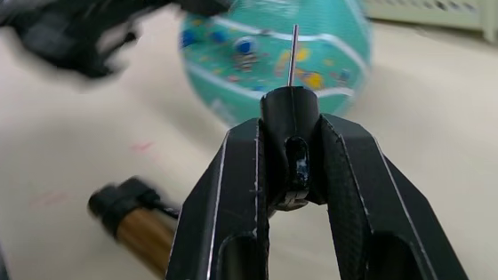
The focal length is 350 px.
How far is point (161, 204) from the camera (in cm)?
26.6
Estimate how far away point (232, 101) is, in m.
0.289
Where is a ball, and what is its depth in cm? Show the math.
Pixel: (235, 52)
Endpoints: (182, 45), (369, 27)
Size in the image = sqrt((369 - 182)^2 + (45 - 27)^2) = 188 px
Actual size: about 16.1 cm
Depth = focal length * actual size / size in the image = 350 * 16.1 / 188 = 30.0 cm
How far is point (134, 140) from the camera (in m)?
0.359
